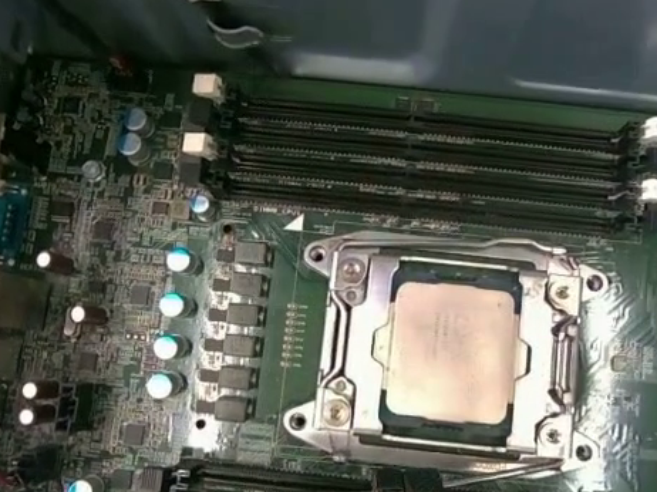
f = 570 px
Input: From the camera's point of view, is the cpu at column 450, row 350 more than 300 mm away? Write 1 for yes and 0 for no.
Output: 0
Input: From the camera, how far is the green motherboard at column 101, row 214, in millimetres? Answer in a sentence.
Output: Along the camera's viewing axis, the green motherboard at column 101, row 214 is 206 mm out.
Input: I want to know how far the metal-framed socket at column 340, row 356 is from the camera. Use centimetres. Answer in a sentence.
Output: The distance between the lens and the metal-framed socket at column 340, row 356 is 18.5 cm.
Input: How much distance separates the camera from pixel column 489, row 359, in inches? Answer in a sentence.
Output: Relative to the camera, pixel column 489, row 359 sits at a depth of 7.0 in.
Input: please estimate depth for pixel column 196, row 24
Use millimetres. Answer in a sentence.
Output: The z-distance from the camera to pixel column 196, row 24 is 188 mm.
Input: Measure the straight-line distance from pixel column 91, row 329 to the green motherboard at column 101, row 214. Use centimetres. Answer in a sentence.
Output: A string stretched from pixel column 91, row 329 to the green motherboard at column 101, row 214 would measure 4.1 cm.
